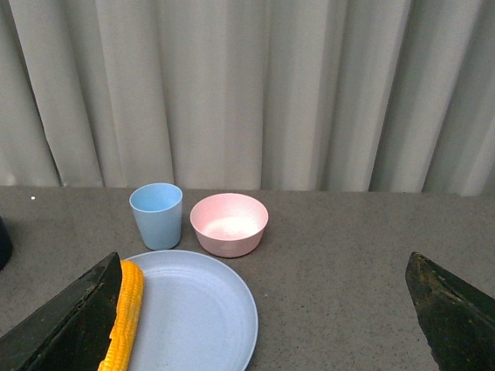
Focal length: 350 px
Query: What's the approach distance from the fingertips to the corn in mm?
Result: 123
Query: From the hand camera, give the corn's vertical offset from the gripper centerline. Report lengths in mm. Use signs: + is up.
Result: -253
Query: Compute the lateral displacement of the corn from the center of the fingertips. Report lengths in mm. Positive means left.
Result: 121
